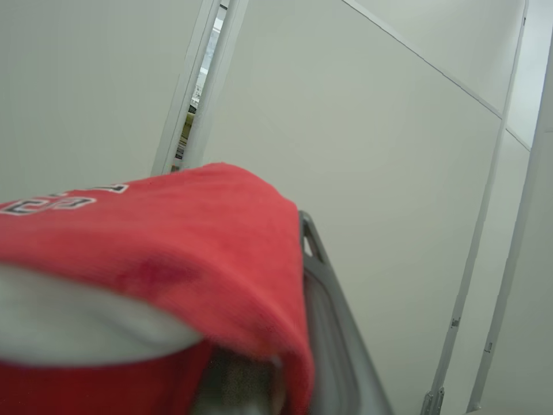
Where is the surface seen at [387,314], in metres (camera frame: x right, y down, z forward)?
(0.343, 0.331, 0.847)

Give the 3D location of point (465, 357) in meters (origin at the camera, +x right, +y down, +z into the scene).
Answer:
(0.731, 0.581, 1.026)

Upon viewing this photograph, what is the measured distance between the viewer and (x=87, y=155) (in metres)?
0.471

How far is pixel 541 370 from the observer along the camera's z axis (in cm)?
81.7

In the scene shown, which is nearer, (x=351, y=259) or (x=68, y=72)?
(x=68, y=72)

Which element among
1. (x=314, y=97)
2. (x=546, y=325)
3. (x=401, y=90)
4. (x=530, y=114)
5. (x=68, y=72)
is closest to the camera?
(x=68, y=72)

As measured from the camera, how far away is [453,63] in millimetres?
795

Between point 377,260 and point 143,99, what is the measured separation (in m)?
0.692

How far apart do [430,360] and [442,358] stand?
0.083 metres

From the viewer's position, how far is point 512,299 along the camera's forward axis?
0.939 metres

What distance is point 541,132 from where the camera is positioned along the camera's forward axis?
36.29 inches

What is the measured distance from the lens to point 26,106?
0.426m

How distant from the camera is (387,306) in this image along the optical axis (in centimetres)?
84.3

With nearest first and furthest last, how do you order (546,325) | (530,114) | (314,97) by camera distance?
(314,97) → (546,325) → (530,114)

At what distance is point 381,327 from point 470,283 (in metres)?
0.489

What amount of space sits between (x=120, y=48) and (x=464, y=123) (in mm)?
953

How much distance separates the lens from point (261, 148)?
1.961 ft

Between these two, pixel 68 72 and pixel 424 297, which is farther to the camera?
pixel 424 297

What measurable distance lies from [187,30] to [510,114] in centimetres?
107.6

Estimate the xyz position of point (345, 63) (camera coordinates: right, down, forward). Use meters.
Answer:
(0.161, -0.338, 0.646)

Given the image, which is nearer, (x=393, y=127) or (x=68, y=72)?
(x=68, y=72)

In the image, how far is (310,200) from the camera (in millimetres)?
669

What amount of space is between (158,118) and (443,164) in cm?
81.7
